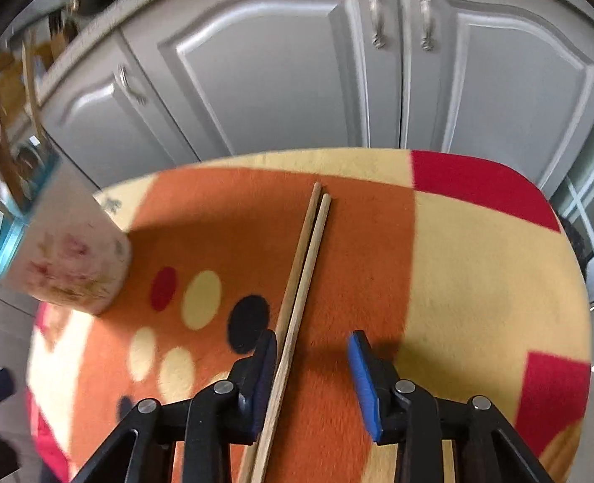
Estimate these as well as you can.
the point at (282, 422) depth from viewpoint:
11.1 cm.
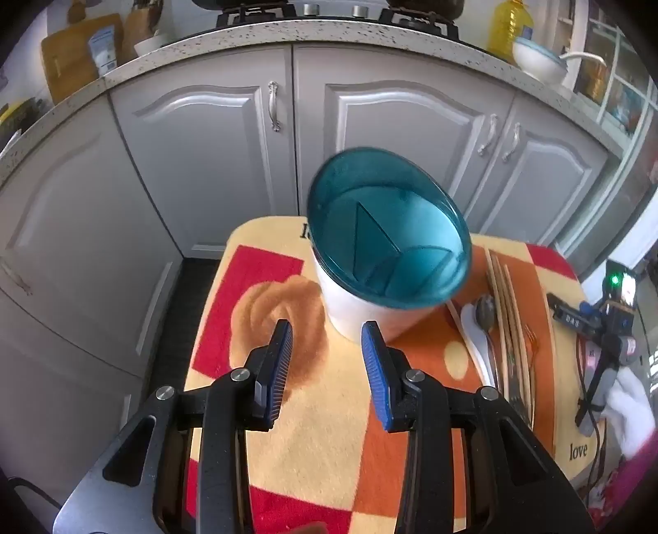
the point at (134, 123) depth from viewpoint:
39.2 cm.
